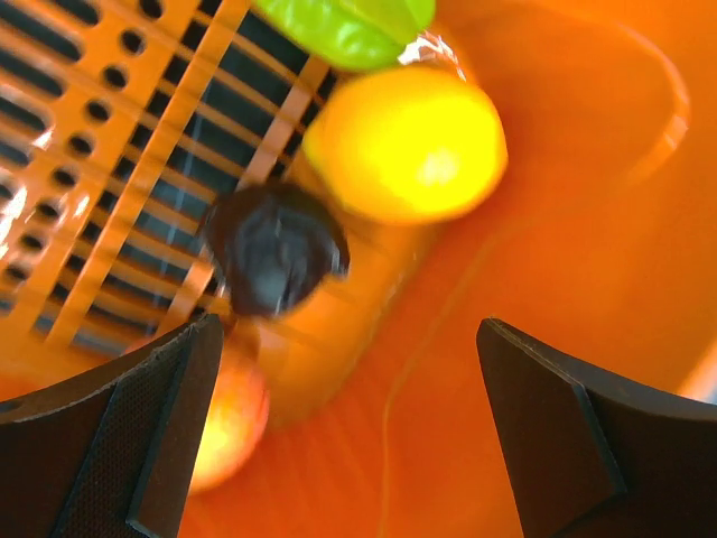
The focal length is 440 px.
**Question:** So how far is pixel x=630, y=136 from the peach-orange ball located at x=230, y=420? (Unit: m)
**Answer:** 0.191

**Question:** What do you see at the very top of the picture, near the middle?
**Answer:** Part of a shiny green object, perhaps a toy vegetable

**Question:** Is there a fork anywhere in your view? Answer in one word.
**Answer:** No

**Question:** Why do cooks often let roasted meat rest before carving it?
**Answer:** Resting lets the juices settle back through the meat, so less runs out when it's cut.

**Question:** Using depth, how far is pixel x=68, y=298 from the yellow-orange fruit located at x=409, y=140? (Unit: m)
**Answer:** 0.169

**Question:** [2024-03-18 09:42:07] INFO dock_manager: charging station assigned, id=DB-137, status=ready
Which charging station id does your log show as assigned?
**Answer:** DB-137

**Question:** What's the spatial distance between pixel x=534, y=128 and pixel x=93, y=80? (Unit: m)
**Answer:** 0.192

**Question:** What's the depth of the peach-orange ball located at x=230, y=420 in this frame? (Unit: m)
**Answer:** 0.180

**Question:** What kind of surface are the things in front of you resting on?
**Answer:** They're resting in what looks like an orange plastic basket or bin with slots and holes in it.

